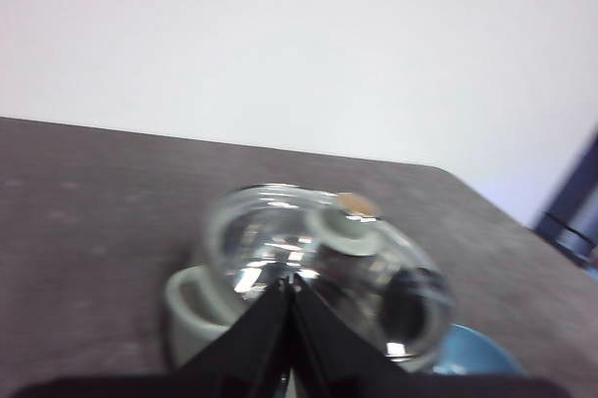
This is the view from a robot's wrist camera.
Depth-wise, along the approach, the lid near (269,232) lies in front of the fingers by 31.6 centimeters.
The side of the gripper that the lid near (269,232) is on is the left.
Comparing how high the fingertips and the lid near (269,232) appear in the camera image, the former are lower.
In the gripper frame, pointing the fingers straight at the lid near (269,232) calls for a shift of 2.1 centimeters to the left and 12.8 centimeters down.
